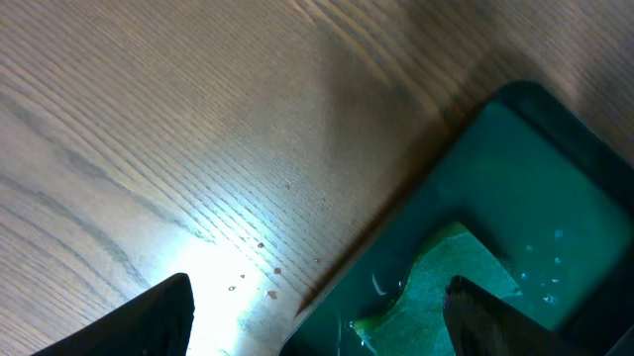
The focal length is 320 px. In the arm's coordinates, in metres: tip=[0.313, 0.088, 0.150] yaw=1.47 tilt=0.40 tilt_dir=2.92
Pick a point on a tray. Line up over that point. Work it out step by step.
Tray: pixel (535, 178)
Going straight down, the gripper lands at: (309, 209)
Error right in the image: about 0.182 m
Error up in the image: about 0.025 m
Image right, in the arm's axes = (cos(yaw), sin(yaw)) = (cos(1.47), sin(1.47)) = (0.101, 0.995)
Image up, in the arm's axes = (-sin(yaw), cos(yaw)) = (-0.995, 0.101)
Move = error right * image right + error up * image up = 0.182 * (0.101, 0.995) + 0.025 * (-0.995, 0.101) = (-0.006, 0.184) m
Goal = tip + move = (0.313, 0.088) + (-0.006, 0.184) = (0.307, 0.272) m
Distance to move = sqrt((-0.006)^2 + 0.184^2) = 0.184 m
Lined up before the move (within 0.02 m)? 0.184 >= 0.02, so no
